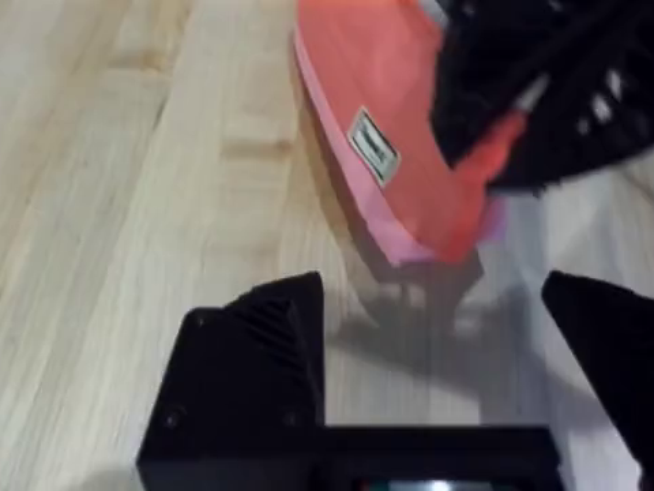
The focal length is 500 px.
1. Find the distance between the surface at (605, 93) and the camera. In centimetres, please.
15.1 centimetres
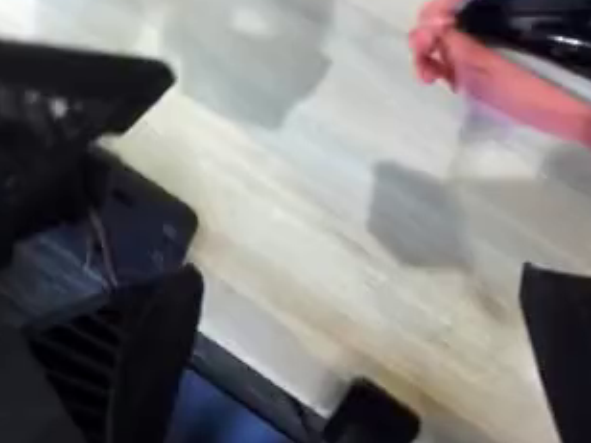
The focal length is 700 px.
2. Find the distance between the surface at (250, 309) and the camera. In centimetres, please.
42.7 centimetres
